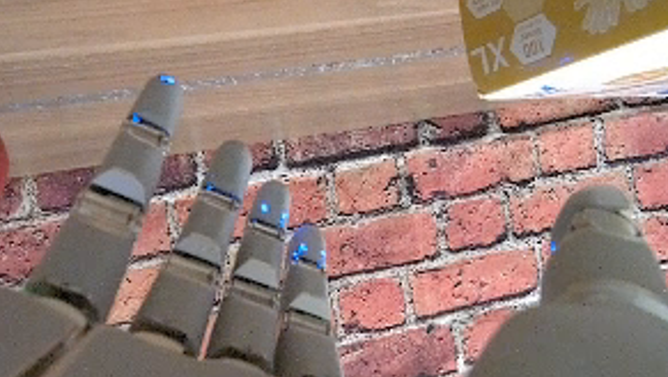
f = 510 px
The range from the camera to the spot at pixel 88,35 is 26 centimeters.
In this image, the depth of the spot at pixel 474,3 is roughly 24 centimeters.
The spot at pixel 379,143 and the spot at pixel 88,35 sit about 46 centimeters from each other.
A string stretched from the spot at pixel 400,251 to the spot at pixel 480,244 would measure 11 centimeters.
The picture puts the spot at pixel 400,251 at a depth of 67 centimeters.
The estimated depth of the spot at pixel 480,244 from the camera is 69 centimeters.
